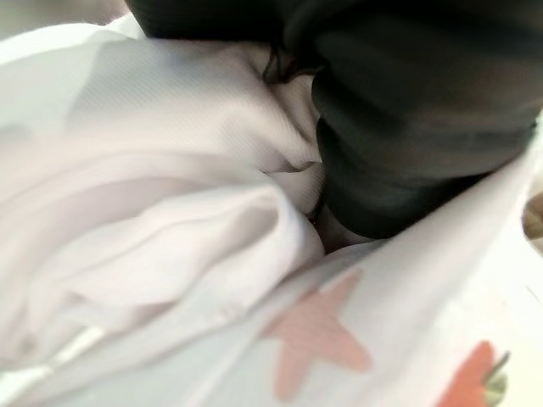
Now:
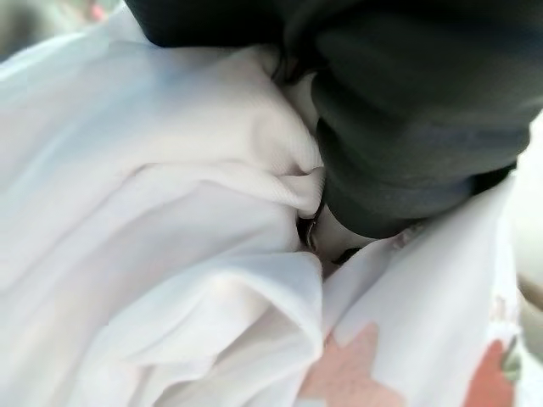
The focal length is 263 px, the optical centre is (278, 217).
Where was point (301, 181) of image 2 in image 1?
moved
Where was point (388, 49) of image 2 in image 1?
on the gripper
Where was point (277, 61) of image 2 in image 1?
moved
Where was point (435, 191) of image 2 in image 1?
on the gripper
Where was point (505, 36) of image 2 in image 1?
on the gripper
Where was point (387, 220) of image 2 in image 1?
on the gripper
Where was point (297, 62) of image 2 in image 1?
on the gripper
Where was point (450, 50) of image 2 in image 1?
on the gripper
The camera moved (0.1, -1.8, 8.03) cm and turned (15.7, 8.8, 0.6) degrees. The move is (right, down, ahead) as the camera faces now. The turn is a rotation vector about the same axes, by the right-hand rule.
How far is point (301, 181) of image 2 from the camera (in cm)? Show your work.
In image 1: it moved, so can't triangulate
Depth by eye ≈ 7.3 cm
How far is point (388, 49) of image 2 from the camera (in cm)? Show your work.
In image 1: it moves with the camera, so can't triangulate
Depth by eye ≈ 4.6 cm
